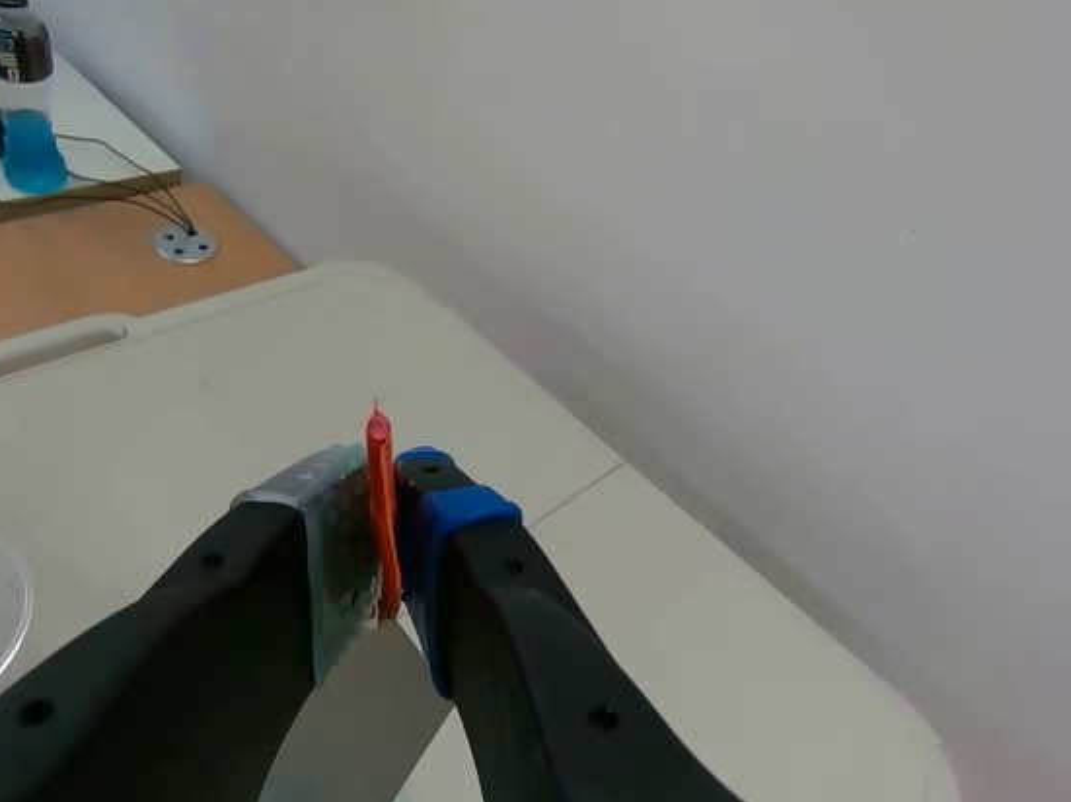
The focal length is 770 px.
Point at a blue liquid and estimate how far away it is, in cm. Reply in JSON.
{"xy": [34, 166], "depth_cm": 88.8}
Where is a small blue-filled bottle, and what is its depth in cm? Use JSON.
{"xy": [12, 34], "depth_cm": 76.8}
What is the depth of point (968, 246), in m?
0.458
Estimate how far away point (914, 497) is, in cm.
54.1
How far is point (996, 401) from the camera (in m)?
0.481
